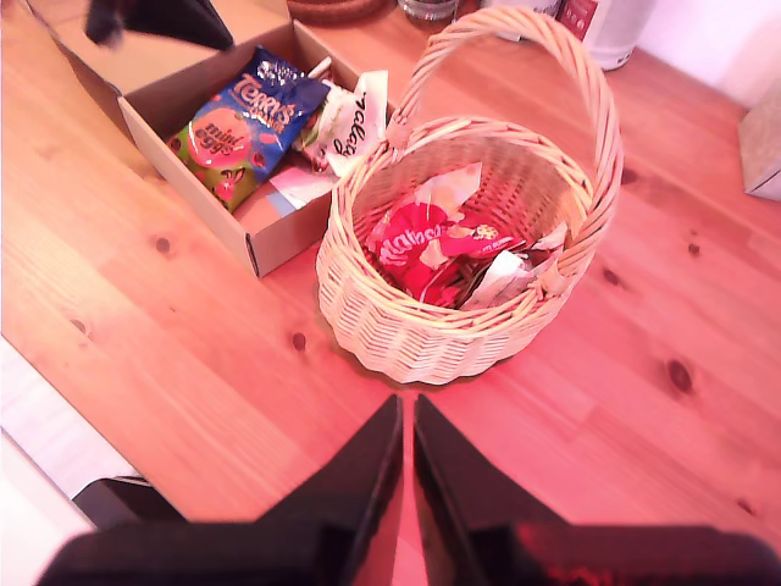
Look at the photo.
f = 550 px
The width across the basket located at (415, 331) works out to 23.5 cm.
The segment joining the blue bag located at (262, 99) and the basket located at (415, 331) has a length of 32.4 cm.
Measured from the camera, the basket located at (415, 331) is 32.3 cm away.
The camera sees the blue bag located at (262, 99) at a depth of 52.8 cm.
